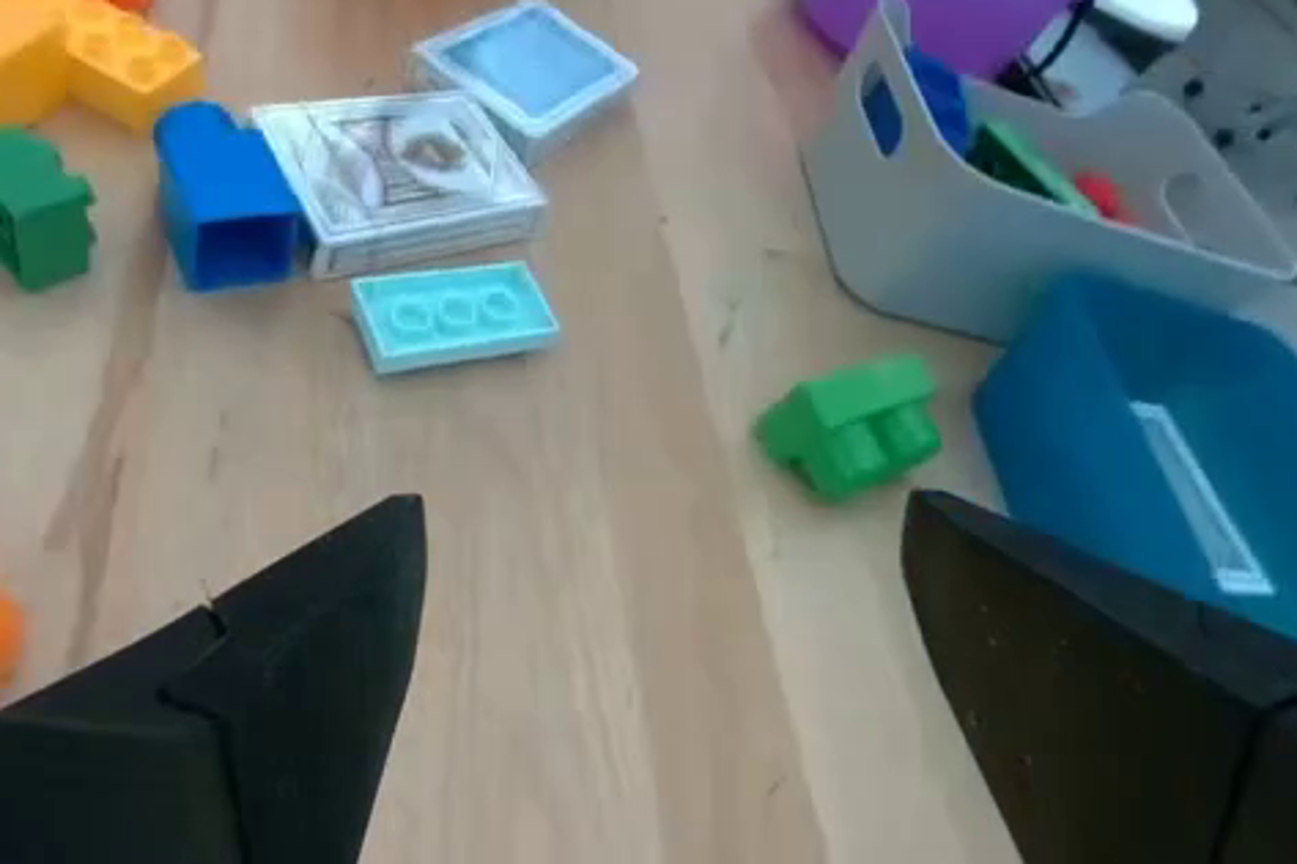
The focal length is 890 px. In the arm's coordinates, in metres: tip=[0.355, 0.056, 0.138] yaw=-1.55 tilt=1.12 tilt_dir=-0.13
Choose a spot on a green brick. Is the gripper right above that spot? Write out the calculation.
Green brick: pixel (26, 196)
Going straight down, the gripper lands at: (442, 830)
Error right in the picture ≈ -0.135 m
Error up in the picture ≈ 0.132 m
Picture right, in the arm's axes = (cos(yaw), sin(yaw)) = (cos(-1.55), sin(-1.55)) = (0.021, -1.000)
Picture up, in the arm's axes = (-sin(yaw), cos(yaw)) = (1.000, 0.021)
Move = error right × picture right + error up × picture up = -0.135 × (0.021, -1.000) + 0.132 × (1.000, 0.021) = (0.129, 0.138) m
Goal = tip + move = (0.355, 0.056) + (0.129, 0.138) = (0.484, 0.194) m
Distance to move = √(0.129² + 0.138²) = 0.189 m
Lined up (within 0.02 m)? 0.189 ≥ 0.02, so no
